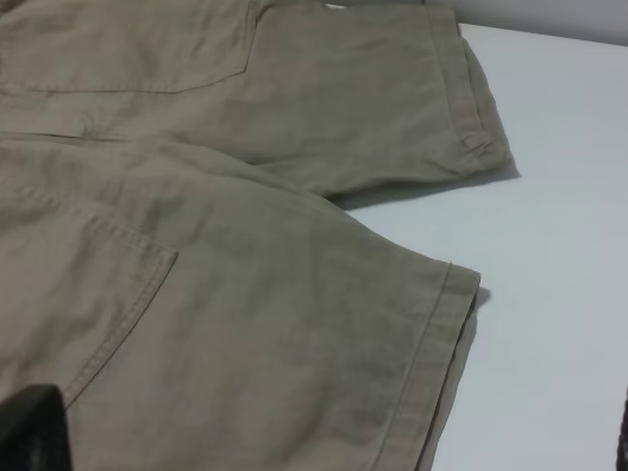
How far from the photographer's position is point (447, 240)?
1.587 feet

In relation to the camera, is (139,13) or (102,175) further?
(139,13)

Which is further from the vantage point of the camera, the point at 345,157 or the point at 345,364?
the point at 345,157

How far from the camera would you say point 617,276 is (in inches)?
18.28

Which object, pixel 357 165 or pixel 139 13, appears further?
pixel 139 13

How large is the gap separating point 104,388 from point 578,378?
0.271m

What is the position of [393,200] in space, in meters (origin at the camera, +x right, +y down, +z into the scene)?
(0.056, -0.025, 0.508)

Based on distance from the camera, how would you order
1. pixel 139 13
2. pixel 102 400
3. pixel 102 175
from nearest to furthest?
1. pixel 102 400
2. pixel 102 175
3. pixel 139 13

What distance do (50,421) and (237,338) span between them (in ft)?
1.074

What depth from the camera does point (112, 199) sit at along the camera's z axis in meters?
0.498

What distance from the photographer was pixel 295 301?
1.454ft

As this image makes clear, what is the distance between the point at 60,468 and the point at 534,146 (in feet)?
1.610

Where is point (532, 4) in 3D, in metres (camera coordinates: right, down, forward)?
(0.186, -0.197, 0.622)

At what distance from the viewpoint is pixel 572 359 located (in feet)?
1.394

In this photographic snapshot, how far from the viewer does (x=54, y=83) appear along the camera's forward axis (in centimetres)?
59.2

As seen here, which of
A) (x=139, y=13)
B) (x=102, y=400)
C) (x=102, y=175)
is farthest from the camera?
(x=139, y=13)

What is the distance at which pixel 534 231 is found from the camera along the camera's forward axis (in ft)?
1.604

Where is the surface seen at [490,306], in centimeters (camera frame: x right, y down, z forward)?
(11.0, 4.4, 45.0)

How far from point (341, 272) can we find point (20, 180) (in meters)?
0.240

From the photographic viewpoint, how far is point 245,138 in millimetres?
540

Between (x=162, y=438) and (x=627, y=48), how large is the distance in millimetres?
496

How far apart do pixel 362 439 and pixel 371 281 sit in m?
0.104

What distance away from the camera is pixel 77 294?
45.5 centimetres
